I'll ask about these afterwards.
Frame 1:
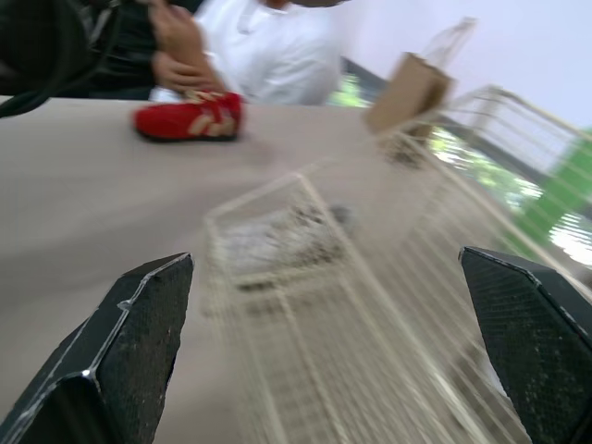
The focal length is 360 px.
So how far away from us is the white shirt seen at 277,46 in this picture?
Approximately 31.2 in.

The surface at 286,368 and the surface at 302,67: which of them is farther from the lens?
The surface at 302,67.

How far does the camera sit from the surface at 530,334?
Approximately 2.8 in.

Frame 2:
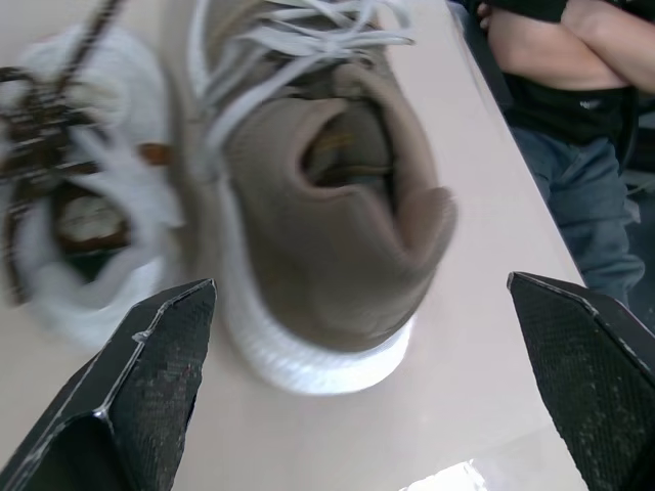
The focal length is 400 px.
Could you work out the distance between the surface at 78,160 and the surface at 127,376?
Approximately 4.2 in.

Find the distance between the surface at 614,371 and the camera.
Approximately 2.6 in.

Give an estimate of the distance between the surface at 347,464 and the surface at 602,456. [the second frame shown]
Approximately 5.1 in.

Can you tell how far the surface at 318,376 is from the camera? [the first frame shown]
Approximately 11.7 in.

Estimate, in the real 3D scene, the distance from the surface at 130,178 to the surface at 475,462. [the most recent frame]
Approximately 8.0 in.

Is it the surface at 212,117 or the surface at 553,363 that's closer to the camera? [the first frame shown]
The surface at 553,363.

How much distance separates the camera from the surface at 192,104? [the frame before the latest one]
Approximately 19.7 in.

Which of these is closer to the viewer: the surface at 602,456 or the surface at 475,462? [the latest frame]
The surface at 602,456.

